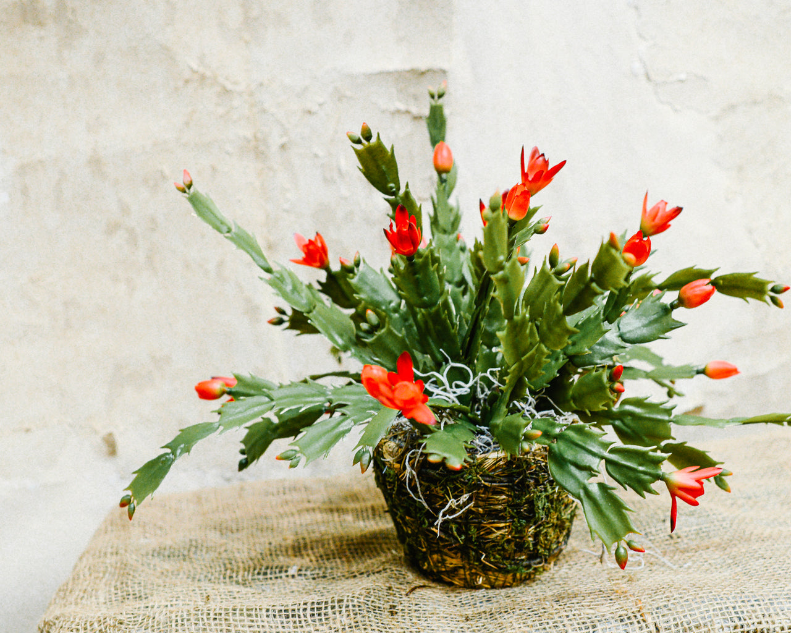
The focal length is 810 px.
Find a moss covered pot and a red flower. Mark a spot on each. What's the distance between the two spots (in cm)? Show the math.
Moss covered pot: at (473, 512), depth: about 61.1 cm
Red flower: at (398, 389), depth: about 51.2 cm
Offset across the image: about 11.6 cm
Depth offset = 61.1 - 51.2 = 9.9 cm
Straight-line distance = sqrt(offset across the image^2 + depth offset^2) = sqrt(11.6^2 + 9.9^2) = 15.3 cm
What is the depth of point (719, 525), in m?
0.740
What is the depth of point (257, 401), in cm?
59.9
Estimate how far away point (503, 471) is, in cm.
59.9
